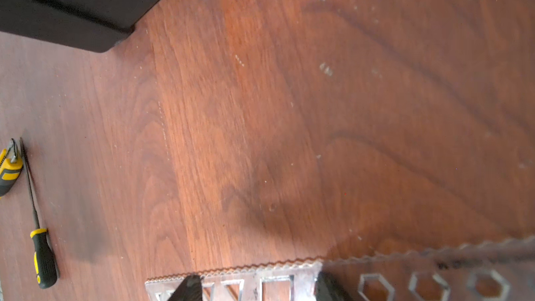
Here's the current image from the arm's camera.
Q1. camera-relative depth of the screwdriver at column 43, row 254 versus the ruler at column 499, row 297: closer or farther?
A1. farther

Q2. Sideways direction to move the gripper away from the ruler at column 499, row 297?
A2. left

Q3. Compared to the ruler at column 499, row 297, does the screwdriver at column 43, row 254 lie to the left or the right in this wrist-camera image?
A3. left

